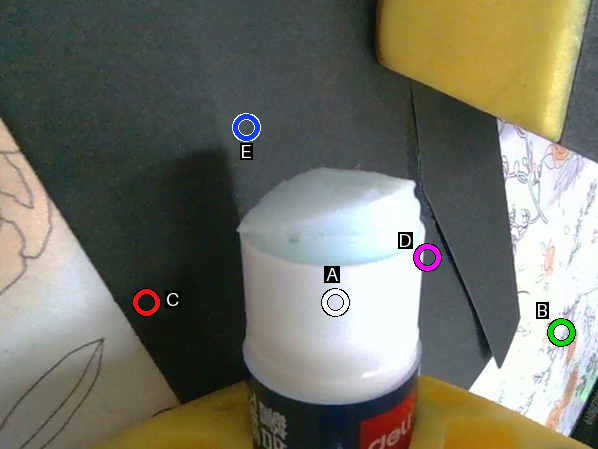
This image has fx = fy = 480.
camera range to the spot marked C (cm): 7
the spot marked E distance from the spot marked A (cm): 4
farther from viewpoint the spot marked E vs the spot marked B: spot marked B
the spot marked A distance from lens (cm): 5
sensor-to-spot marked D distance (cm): 13
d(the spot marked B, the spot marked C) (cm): 26
